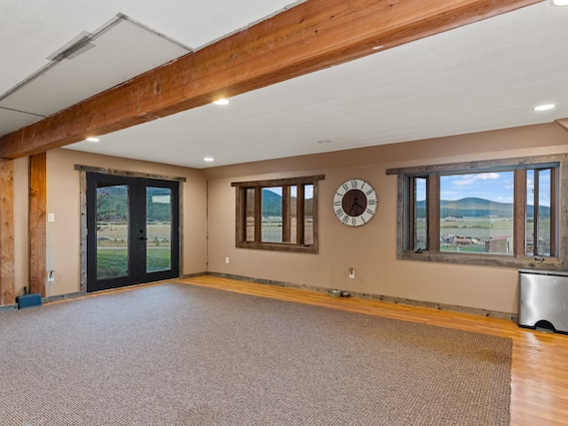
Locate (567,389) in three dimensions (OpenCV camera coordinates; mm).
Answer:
(2127, 1325, 2591)

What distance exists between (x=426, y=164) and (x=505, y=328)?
2.35 m

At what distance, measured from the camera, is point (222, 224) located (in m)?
7.58

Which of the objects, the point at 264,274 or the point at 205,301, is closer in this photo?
the point at 205,301

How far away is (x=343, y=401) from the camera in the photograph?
7.84 ft

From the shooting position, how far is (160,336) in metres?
3.65

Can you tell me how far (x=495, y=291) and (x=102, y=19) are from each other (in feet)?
16.6

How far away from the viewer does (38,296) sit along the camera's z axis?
500 centimetres

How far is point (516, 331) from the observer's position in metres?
3.96

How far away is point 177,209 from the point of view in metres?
7.24

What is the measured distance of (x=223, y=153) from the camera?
5794mm

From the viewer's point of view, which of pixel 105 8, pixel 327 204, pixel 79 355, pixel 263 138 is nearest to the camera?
pixel 105 8

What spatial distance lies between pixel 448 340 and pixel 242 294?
10.7 ft

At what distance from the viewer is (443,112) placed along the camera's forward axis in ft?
11.7

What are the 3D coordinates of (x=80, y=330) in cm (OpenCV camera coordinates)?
(-227, 131, 385)

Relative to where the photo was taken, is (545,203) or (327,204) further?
(327,204)

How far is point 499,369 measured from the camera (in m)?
2.90

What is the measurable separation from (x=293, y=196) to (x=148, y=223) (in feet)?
9.47

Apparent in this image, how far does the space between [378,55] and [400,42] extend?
71cm

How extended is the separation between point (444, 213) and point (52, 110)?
560 cm

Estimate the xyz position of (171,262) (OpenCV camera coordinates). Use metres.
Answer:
(-2.34, 1.03, 7.16)

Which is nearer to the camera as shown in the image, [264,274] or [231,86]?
[231,86]

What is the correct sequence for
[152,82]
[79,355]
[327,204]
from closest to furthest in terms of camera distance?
[152,82]
[79,355]
[327,204]
